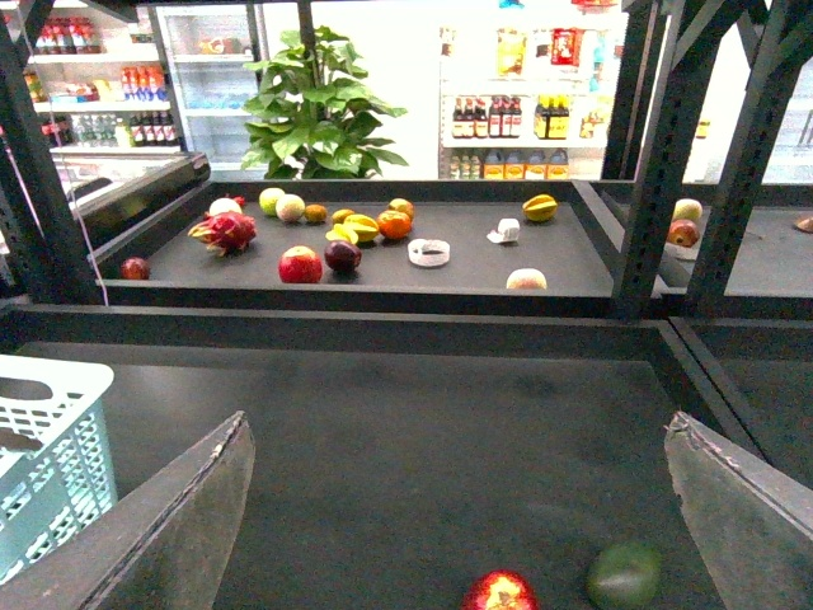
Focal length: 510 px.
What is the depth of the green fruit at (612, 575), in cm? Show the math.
True span ≈ 6.6 cm
Opposite edges: (587, 575), (659, 575)
Span in the image = 659 - 587 = 72 px
Depth = focal length × true span / span in the image = 510 × 6.6 / 72 = 46.8 cm
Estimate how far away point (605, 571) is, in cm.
48.7
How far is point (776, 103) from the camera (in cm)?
69.0
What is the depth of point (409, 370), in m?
0.837
